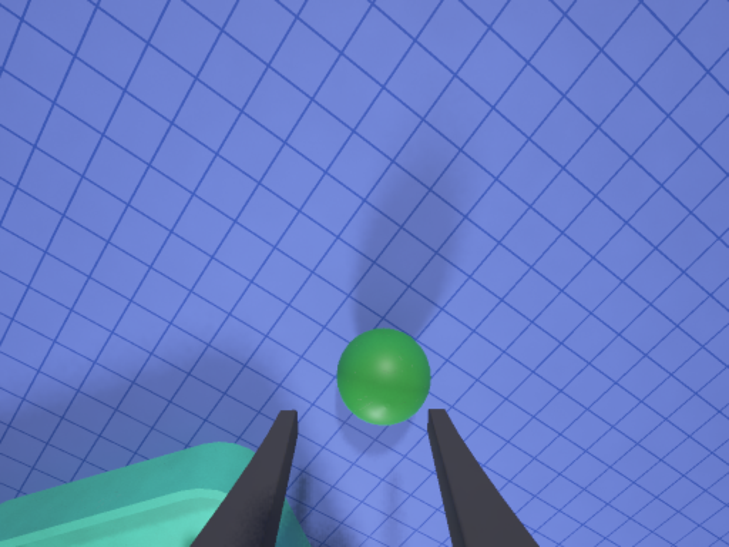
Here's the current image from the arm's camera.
Judging by depth only, is the surface at column 583, row 299 nearer to the viewer than the ball at column 383, row 376? (yes/no) No
How far does the camera sit from the surface at column 355, row 177? Around 16.3 centimetres
Determine whether the surface at column 285, row 403 is located at a distance greater than 10 centimetres from the camera. (yes/no) Yes
What's the distance from my viewpoint to the surface at column 145, row 332? Around 18.4 centimetres
Estimate the real-world distance between the ball at column 383, row 376 and the surface at column 285, row 403. Around 7.1 centimetres
How far into the scene is the surface at column 637, row 158, counting from the camera? Around 16.3 centimetres
the depth at the surface at column 659, row 265? Around 17.9 centimetres
Estimate the camera's range to the surface at column 651, row 235. Around 17.4 centimetres
